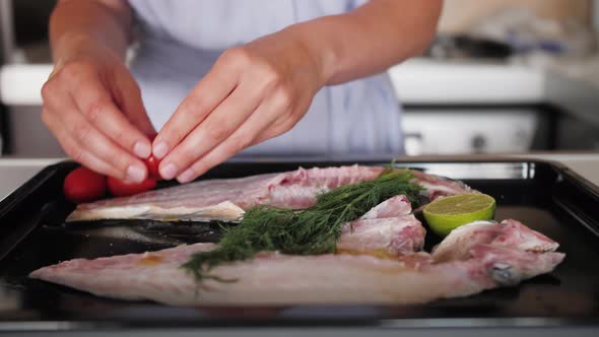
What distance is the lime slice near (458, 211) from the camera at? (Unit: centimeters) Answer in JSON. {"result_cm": 71.8}
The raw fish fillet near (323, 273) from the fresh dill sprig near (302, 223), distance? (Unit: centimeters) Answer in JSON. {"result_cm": 8.1}
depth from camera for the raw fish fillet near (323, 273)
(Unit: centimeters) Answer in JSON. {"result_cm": 63.2}
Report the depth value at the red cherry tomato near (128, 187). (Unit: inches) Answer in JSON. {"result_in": 31.9}
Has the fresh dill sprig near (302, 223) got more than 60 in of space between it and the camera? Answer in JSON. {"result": false}
